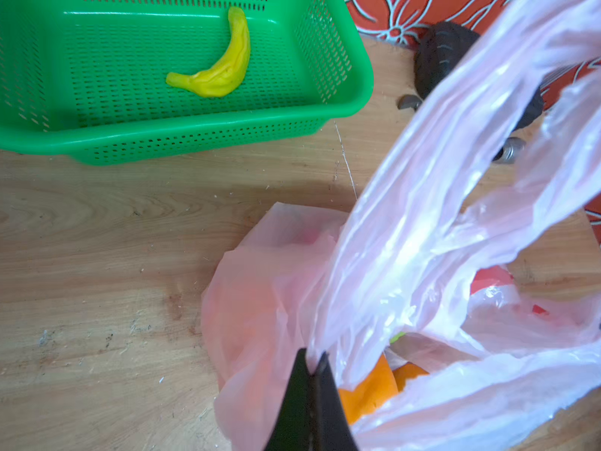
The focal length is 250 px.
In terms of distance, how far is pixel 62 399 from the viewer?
226 millimetres

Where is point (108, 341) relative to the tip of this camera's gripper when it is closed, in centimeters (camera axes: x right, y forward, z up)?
(-18.0, 14.8, -5.2)

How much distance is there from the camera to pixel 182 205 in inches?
11.55

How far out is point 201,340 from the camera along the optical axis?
10.39 inches

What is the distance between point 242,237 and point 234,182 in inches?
2.62

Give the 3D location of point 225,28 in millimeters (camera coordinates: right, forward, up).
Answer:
(-109, 366, 270)

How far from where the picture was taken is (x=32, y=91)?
0.825ft

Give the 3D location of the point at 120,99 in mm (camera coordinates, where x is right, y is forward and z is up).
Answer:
(-210, 299, 138)

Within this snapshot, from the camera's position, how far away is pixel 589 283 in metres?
0.46

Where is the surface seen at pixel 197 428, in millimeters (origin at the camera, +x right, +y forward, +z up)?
(-95, 245, -177)

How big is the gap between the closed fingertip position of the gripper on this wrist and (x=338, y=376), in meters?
0.01

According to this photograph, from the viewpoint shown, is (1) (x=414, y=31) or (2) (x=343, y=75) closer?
(2) (x=343, y=75)

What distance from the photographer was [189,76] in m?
0.31

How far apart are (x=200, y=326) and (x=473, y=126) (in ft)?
0.91

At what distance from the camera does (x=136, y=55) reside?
12.53 inches

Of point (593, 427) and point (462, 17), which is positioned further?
point (462, 17)

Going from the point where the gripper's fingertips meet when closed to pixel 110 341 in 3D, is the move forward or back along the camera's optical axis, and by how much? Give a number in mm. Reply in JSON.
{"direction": "forward", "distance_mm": 149}

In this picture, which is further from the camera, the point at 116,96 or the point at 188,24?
the point at 188,24

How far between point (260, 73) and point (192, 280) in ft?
0.93

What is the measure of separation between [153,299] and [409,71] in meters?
0.54

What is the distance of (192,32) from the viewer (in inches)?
13.76

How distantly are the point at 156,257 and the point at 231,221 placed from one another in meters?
0.08

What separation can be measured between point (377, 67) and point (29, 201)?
20.25 inches

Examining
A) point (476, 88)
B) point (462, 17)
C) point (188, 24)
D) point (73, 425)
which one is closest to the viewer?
point (476, 88)

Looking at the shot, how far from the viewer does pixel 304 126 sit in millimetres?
314

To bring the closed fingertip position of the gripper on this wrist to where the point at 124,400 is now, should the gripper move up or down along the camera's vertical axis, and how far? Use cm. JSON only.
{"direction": "down", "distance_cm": 9.8}

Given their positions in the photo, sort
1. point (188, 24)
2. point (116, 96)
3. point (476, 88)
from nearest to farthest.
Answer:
1. point (476, 88)
2. point (116, 96)
3. point (188, 24)
